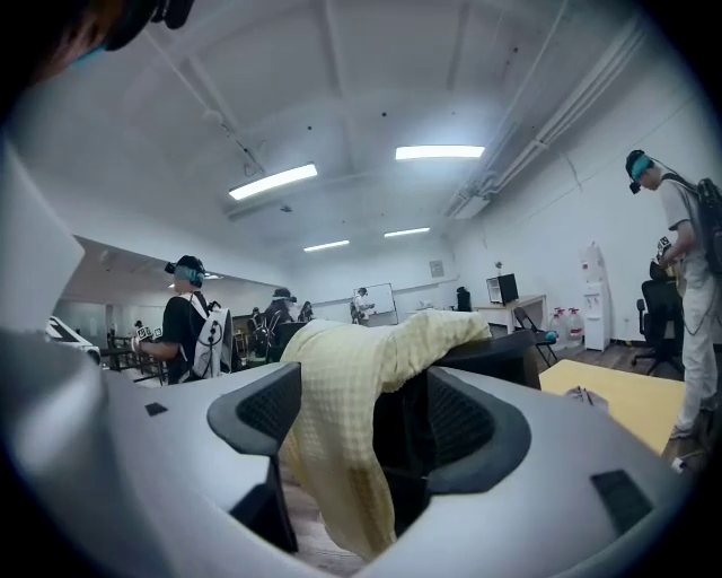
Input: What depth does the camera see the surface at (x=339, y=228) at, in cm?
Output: About 490.3 cm from the camera.
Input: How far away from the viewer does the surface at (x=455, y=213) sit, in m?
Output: The camera is 3.809 m from the surface at (x=455, y=213).
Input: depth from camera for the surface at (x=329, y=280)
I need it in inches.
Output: The depth is 210.9 in.
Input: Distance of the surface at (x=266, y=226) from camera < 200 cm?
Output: no
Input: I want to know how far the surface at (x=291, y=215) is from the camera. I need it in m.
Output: Its depth is about 3.838 m.
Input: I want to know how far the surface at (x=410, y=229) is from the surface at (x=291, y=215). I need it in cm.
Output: Approximately 339.0 cm.
